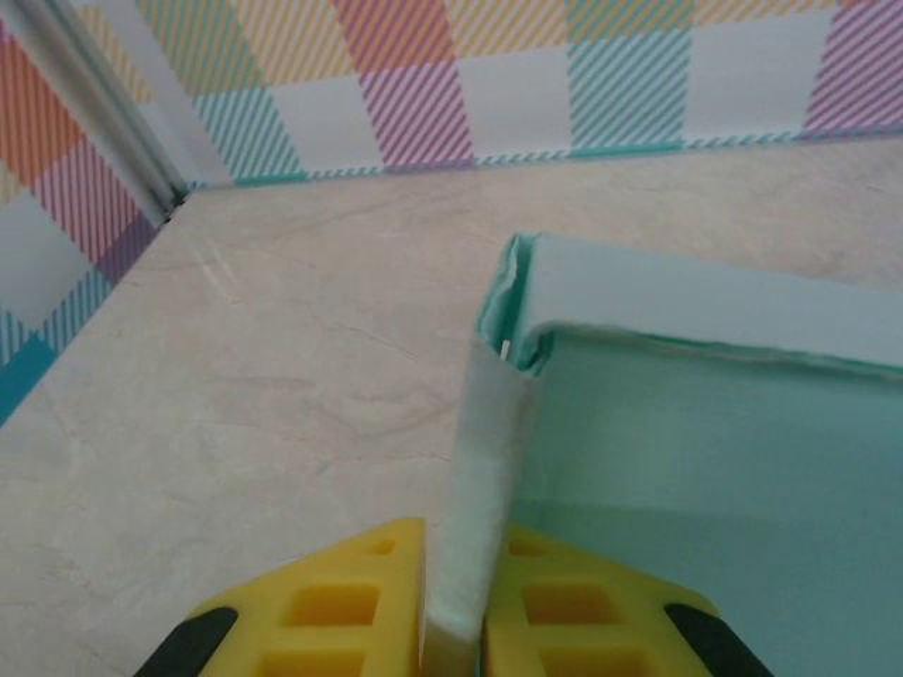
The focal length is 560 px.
<question>Which way should you move, and how far in each direction, so you point directly at the pale-blue paper box blank in centimetres? A rough figure will do.</question>
<answer>5 cm to the right, 2 cm up</answer>
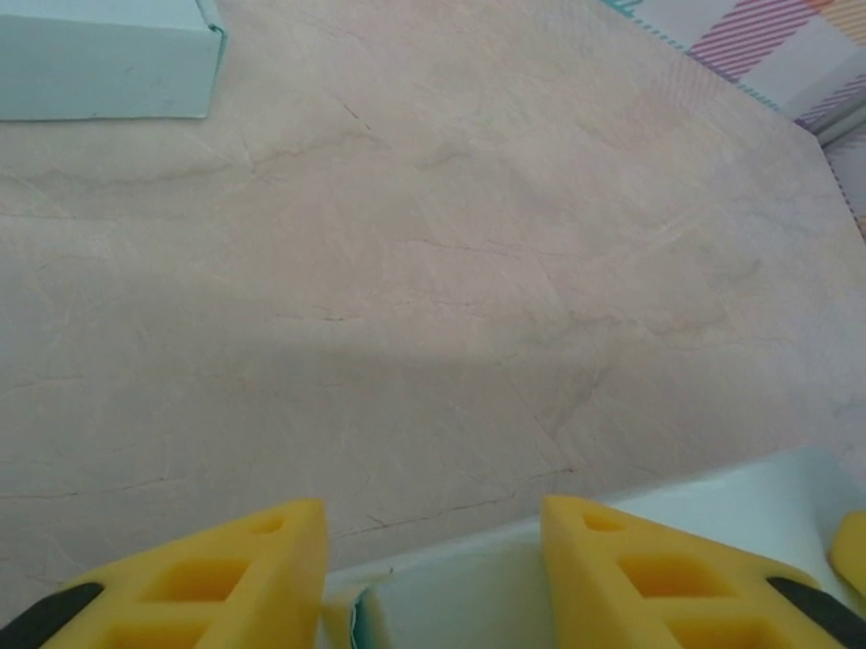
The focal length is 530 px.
<question>Which way should you move, and how far in each direction, so you point directly at the pale teal paper box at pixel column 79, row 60 in centimetres? A rough figure will do.</question>
<answer>11 cm to the left, 8 cm up</answer>
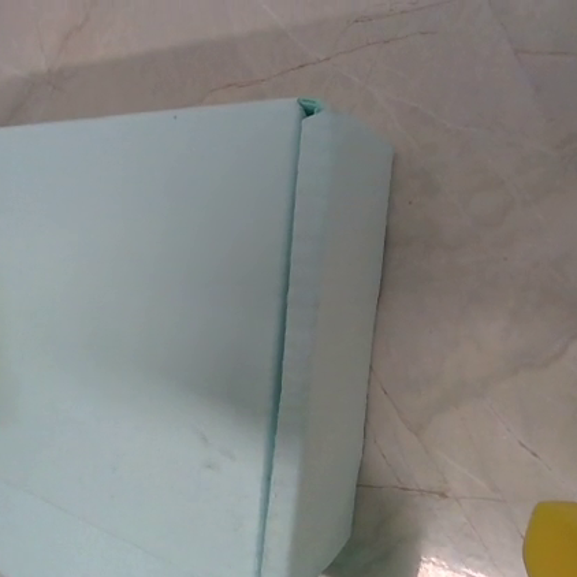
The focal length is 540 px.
<question>Which way should you move, and how far in each direction, so you point directly at the pale-blue paper box blank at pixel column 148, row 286 in centimetres? A rough figure will do.</question>
<answer>2 cm to the left, 3 cm up</answer>
